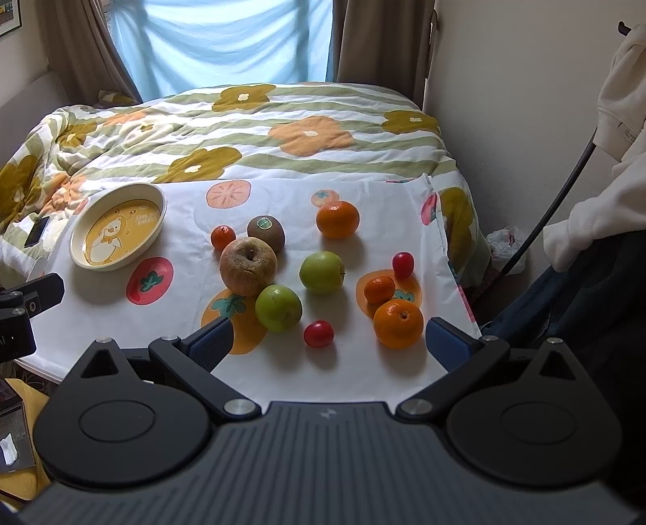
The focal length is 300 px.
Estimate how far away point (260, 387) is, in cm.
30.3
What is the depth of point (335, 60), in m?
1.402
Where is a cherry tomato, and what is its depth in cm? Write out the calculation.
Pixel: (318, 334)
Endpoints: (304, 341), (332, 328)
Apparent span = √((332 - 304)² + (341 - 328)²) = 31 px
True span ≈ 3.5 cm
Depth = focal length · true span / apparent span = 300 · 3.5 / 31 = 33.9 cm
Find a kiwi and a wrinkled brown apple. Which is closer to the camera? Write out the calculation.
Kiwi: at (266, 231), depth ≈ 40.6 cm
Wrinkled brown apple: at (248, 266), depth ≈ 34.0 cm
Compare the depths: 34.0 < 40.6
Closer: wrinkled brown apple
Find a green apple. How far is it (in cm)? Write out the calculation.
Pixel: (279, 307)
Endpoints: (261, 292), (295, 325)
Apparent span = √((295 - 261)² + (325 - 292)²) = 47 px
True span ≈ 5.4 cm
Depth = focal length · true span / apparent span = 300 · 5.4 / 47 = 34.5 cm
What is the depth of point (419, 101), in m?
1.434
